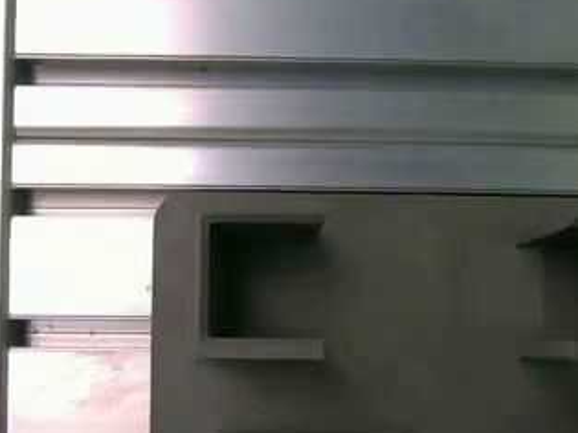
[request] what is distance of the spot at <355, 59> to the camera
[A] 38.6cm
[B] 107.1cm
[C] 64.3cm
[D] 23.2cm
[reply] [D] 23.2cm
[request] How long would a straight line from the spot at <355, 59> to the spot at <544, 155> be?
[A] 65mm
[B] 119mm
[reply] [A] 65mm
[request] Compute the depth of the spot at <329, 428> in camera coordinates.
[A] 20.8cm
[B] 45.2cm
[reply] [A] 20.8cm
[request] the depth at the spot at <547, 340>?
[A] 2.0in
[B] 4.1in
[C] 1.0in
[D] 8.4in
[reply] [D] 8.4in
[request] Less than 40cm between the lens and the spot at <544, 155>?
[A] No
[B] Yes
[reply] [B] Yes
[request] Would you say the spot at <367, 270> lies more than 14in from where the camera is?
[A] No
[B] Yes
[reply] [A] No
